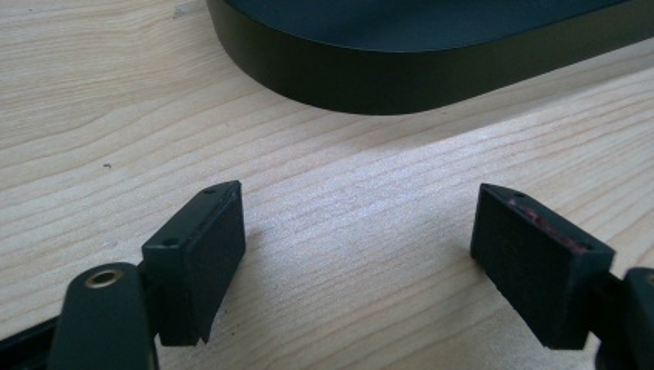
Point x=184, y=31 has a depth from the camera of 0.16 m.
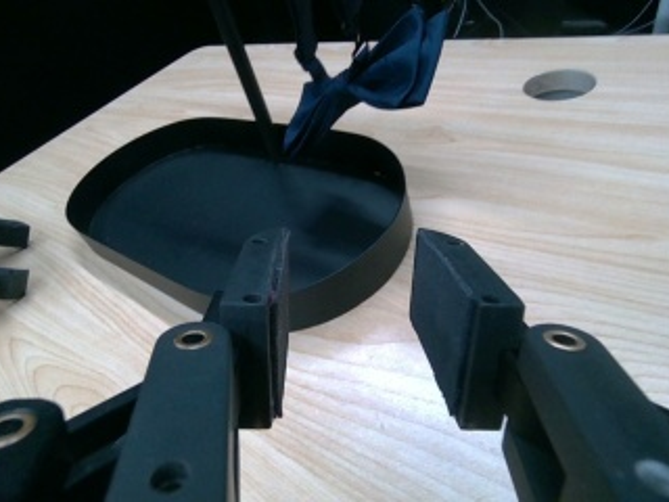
Point x=534, y=51 has a depth from the camera of 0.40 m.
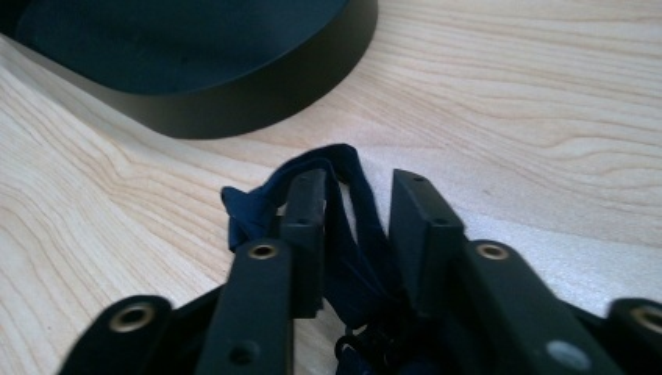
Point x=89, y=132 has a depth from the camera of 0.18 m.
